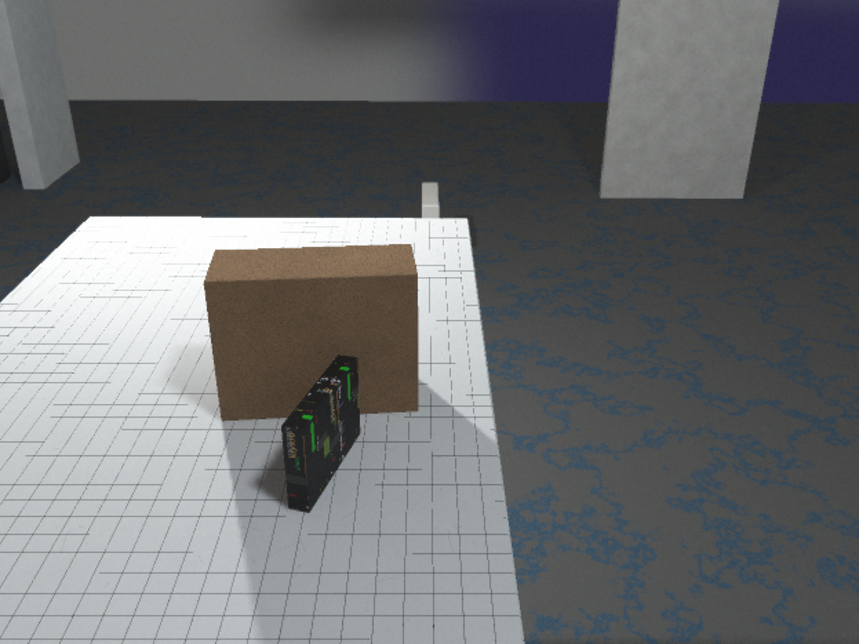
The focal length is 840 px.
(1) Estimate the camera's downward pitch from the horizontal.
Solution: 27 deg
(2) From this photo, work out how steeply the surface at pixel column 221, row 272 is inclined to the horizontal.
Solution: 0 deg
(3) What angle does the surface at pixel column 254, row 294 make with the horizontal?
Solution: 90 deg
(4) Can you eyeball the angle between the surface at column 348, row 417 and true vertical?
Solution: 0 deg
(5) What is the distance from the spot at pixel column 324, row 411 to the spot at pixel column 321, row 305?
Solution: 5 inches
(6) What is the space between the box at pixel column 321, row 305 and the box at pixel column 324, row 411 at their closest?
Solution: 1 inch
